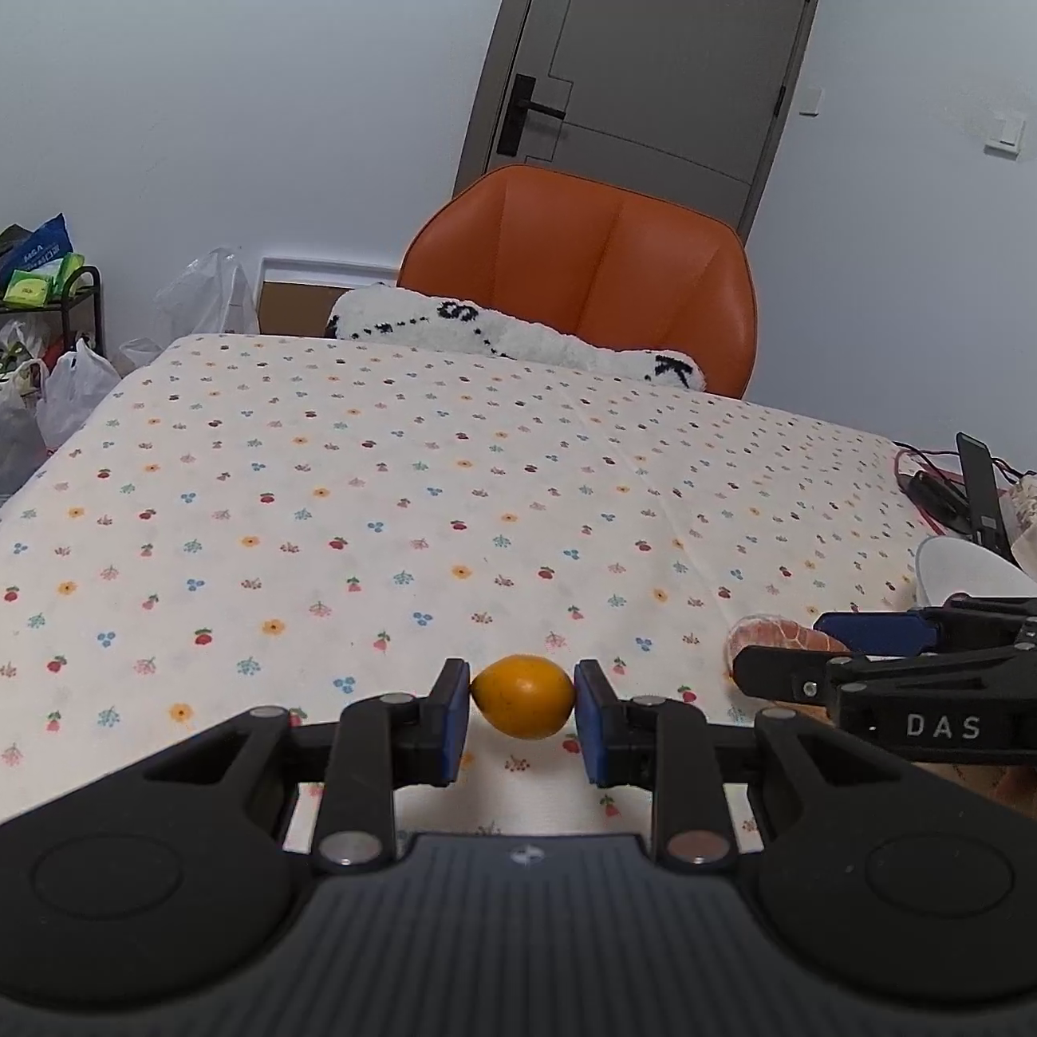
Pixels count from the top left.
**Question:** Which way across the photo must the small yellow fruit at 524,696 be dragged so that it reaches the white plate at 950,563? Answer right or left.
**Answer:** right

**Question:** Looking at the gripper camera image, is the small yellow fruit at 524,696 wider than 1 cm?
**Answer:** yes

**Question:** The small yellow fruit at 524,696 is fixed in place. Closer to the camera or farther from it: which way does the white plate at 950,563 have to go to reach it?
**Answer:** closer

